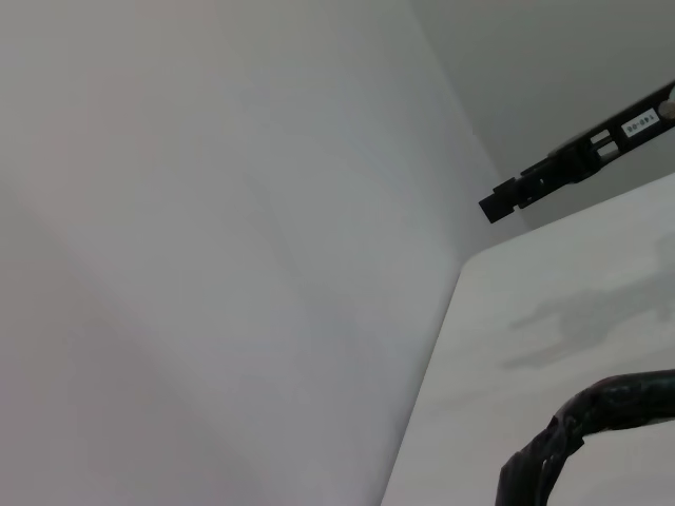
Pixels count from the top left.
Which is at a greater distance from the camera, the spot at x=629, y=50 or the spot at x=17, y=470?

the spot at x=629, y=50

Distance of the black bar located at x=575, y=158 relative to the spot at x=505, y=376, in cm?

Approximately 18.7 cm.

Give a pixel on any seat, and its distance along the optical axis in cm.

The camera can't see the seat from here.

